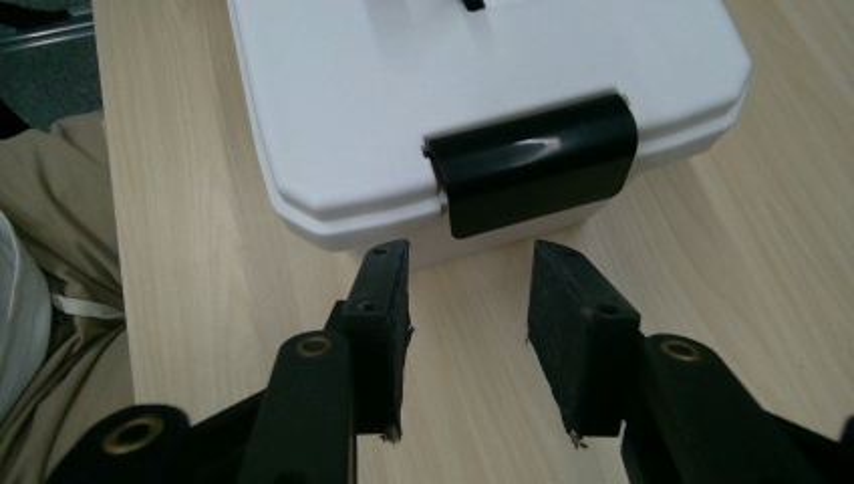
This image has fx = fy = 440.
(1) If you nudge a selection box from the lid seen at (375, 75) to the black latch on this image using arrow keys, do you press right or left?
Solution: Right
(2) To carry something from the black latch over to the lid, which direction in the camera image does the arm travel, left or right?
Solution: Left
